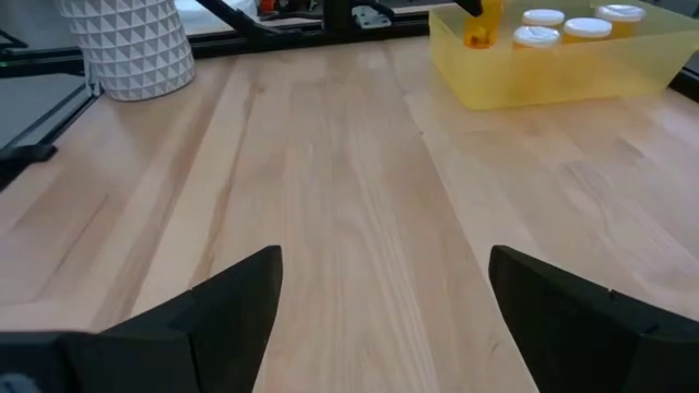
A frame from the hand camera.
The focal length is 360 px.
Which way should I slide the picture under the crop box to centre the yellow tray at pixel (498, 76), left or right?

Left

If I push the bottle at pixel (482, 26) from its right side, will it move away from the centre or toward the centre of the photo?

Toward the centre

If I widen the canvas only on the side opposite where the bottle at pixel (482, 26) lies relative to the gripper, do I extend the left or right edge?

Left

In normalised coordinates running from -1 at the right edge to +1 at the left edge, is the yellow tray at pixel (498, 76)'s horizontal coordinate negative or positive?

Negative

